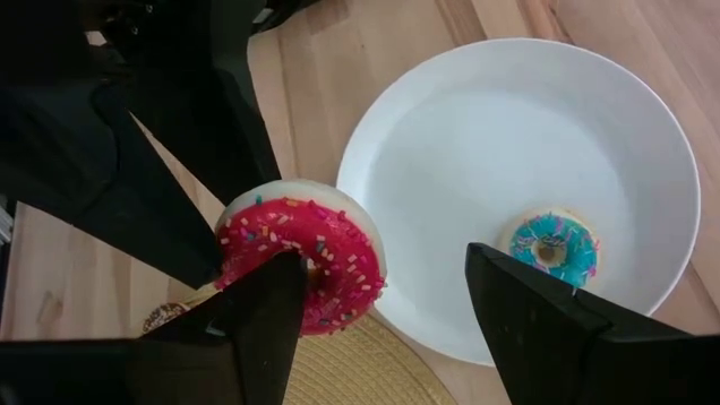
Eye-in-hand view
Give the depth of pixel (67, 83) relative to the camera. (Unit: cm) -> Depth: 7.1 cm.
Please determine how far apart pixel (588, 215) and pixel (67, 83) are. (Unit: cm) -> Best guess: 23.5 cm.
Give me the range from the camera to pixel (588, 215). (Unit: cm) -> The depth is 20.9 cm.
